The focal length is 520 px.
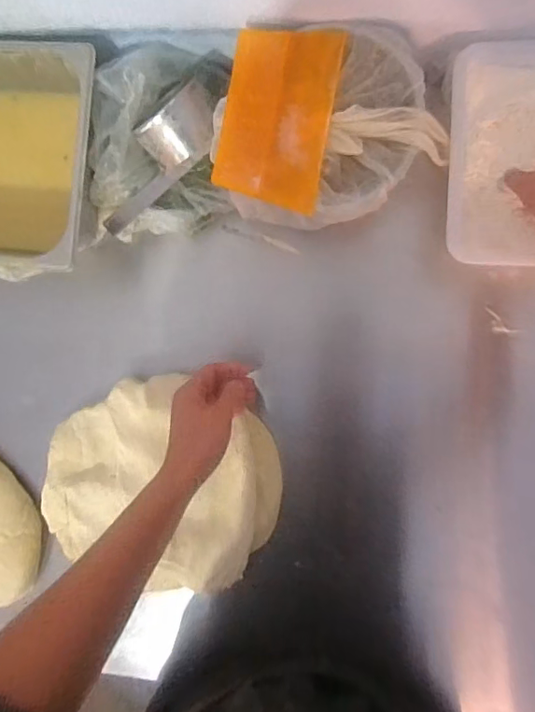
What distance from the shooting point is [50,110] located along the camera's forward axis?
83.3 centimetres

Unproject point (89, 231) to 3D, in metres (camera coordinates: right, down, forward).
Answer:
(-0.239, -0.167, 0.686)

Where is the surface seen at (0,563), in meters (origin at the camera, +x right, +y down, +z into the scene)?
(-0.360, 0.277, 0.724)

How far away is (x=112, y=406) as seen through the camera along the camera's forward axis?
2.260ft

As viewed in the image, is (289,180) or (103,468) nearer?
(289,180)

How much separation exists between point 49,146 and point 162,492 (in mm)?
662

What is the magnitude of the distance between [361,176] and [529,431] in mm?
420

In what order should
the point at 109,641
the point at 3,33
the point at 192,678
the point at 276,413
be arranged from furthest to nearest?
the point at 276,413 → the point at 192,678 → the point at 3,33 → the point at 109,641

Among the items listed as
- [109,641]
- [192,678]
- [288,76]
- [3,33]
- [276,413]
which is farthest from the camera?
[276,413]

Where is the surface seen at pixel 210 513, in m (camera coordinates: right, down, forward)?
(-0.071, 0.196, 0.669)

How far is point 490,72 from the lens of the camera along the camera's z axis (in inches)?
21.37

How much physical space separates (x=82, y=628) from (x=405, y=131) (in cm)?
55.5

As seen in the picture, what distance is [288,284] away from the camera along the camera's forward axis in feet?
3.731

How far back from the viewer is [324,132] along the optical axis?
0.540 meters

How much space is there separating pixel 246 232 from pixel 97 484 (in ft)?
1.261

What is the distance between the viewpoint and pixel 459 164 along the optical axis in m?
0.552

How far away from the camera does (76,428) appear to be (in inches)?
28.01

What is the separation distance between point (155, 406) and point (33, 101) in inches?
21.72

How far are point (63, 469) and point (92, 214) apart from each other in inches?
13.47

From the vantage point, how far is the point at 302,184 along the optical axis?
541mm

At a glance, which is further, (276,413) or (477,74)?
(276,413)

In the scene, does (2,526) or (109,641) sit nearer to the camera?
(109,641)

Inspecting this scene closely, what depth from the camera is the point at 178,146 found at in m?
0.592
